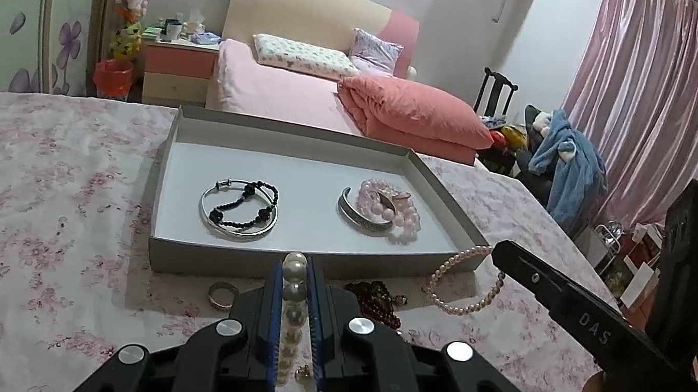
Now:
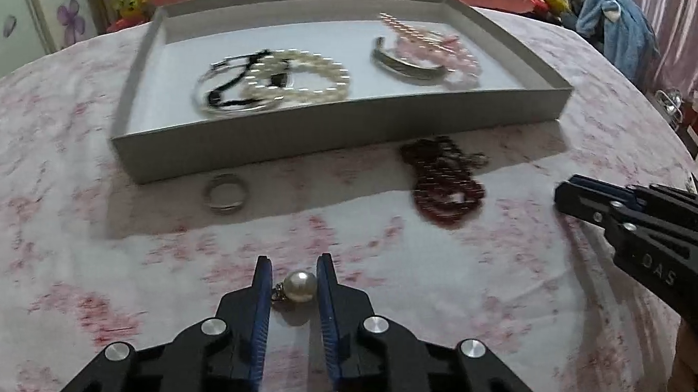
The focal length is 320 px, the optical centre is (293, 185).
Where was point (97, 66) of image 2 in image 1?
[112, 137]
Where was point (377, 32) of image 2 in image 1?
[346, 180]
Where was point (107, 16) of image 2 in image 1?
[100, 50]
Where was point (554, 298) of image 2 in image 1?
out of view
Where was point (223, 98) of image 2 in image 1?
[224, 218]
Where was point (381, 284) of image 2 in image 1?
hidden
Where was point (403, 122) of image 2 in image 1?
[353, 269]
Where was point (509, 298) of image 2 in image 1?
out of view
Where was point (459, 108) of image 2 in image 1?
[394, 263]
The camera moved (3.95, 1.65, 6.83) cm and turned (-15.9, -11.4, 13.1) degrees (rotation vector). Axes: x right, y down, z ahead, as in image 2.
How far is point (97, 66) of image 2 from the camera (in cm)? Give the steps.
Same point in image 1: (112, 137)
Lens distortion: too large to triangulate
Depth by eye ≈ 25.9 cm
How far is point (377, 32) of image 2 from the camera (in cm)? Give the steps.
Same point in image 1: (346, 180)
Lens distortion: too large to triangulate
Depth by eye ≈ 27.6 cm
